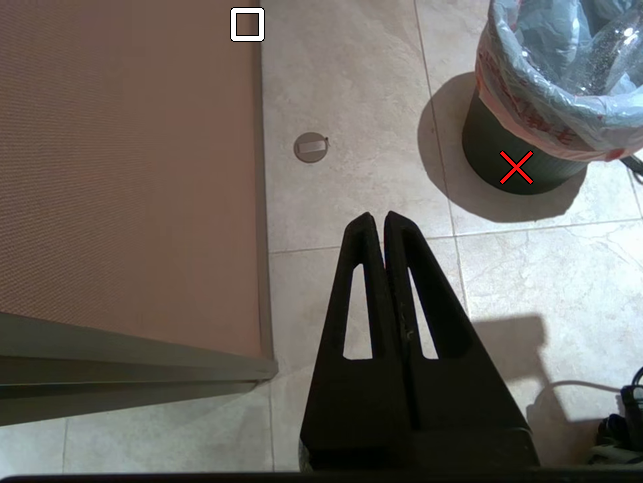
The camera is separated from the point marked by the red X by 65.2 cm.
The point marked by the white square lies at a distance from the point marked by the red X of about 50.8 cm.
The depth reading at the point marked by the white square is 76.0 cm.
